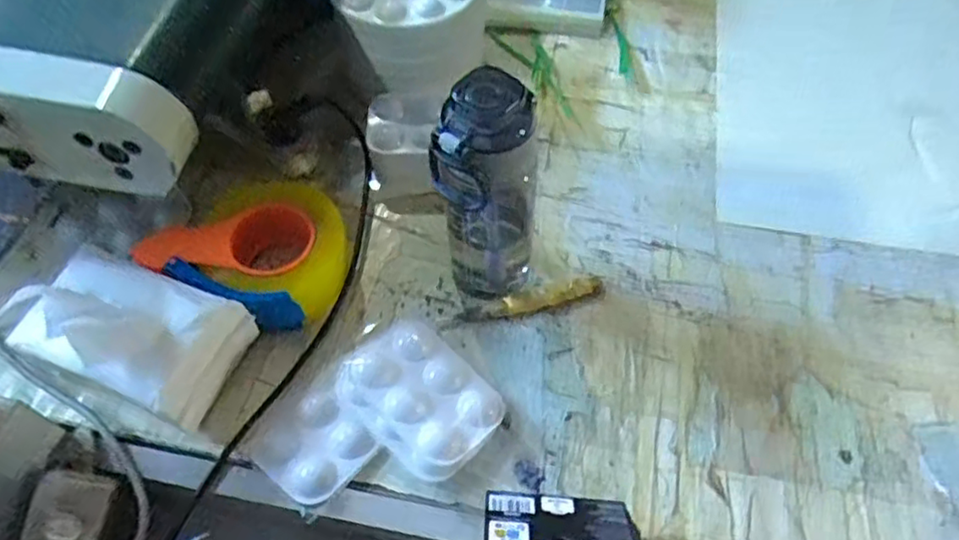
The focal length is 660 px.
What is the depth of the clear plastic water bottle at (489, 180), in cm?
53.7
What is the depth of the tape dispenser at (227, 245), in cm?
60.7
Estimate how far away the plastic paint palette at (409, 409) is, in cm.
54.8
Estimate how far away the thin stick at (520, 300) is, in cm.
60.0
